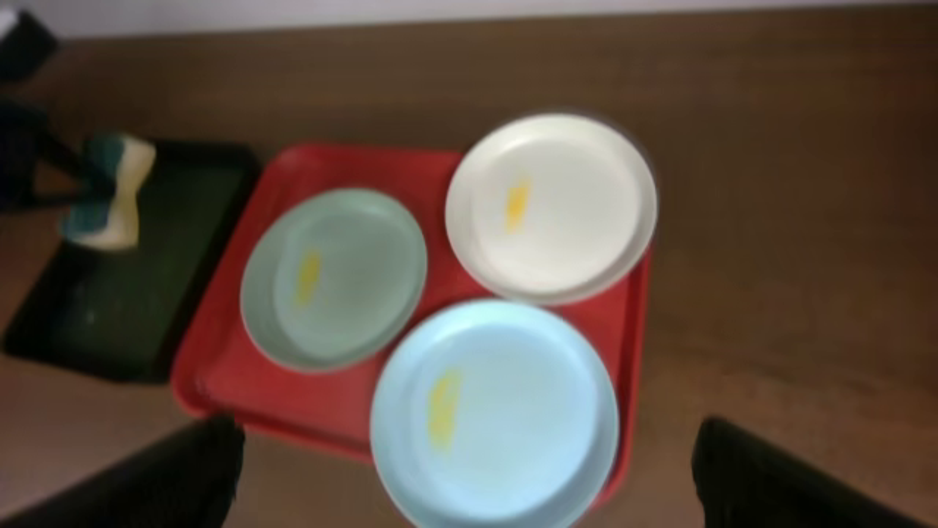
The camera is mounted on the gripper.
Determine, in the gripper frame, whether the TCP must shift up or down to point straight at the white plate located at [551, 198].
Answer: down
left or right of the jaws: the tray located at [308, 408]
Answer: left
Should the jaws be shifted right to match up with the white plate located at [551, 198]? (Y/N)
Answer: Y
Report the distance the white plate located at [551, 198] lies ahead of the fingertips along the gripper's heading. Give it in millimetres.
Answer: about 361 millimetres
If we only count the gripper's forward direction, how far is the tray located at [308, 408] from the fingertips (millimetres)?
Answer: about 250 millimetres
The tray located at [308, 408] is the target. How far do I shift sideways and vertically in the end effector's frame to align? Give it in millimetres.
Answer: 138 millimetres left and 216 millimetres down
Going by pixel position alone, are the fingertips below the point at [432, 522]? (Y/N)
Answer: N
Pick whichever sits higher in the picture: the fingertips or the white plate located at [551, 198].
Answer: the white plate located at [551, 198]
